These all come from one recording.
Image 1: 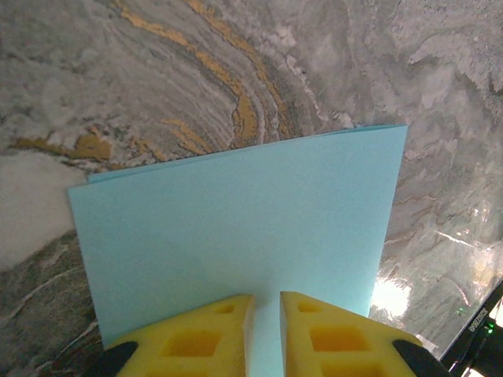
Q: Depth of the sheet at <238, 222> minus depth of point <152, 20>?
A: 1.0 inches
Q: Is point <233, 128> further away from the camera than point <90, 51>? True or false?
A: true
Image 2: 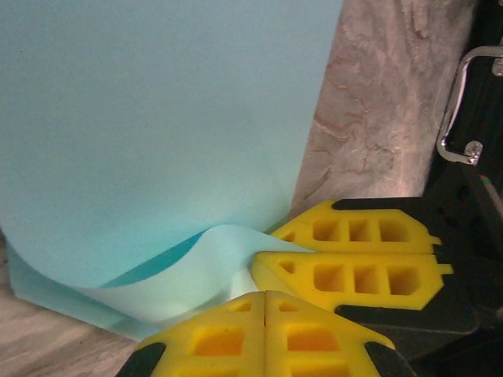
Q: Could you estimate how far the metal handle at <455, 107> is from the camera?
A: 11.7 inches
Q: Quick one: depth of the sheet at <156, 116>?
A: 3.1 inches
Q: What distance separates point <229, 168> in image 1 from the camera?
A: 2.8 inches
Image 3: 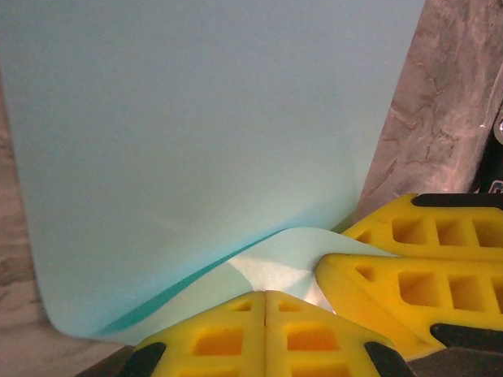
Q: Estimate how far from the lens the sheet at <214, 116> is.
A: 2.3 inches
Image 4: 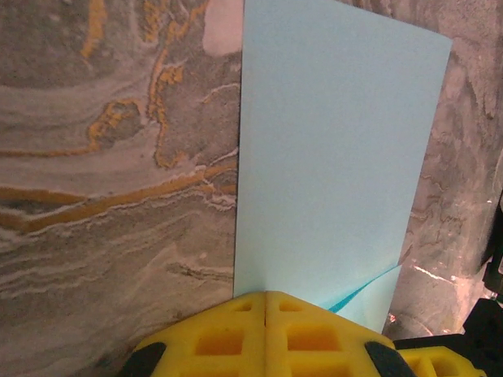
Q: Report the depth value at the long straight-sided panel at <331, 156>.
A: 3.9 inches
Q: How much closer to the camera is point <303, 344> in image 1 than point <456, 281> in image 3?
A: 1.0 inches
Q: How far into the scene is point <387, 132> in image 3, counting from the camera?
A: 4.7 inches
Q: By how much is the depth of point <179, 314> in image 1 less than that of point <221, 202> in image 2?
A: 1.1 inches
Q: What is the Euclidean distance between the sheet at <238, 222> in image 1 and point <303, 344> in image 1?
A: 1.2 inches
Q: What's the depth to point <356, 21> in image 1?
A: 3.2 inches
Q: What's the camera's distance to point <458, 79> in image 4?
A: 6.0 inches
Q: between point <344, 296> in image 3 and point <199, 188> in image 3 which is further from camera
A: point <344, 296> in image 3
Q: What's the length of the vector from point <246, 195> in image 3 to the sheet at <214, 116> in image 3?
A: 0.8 inches
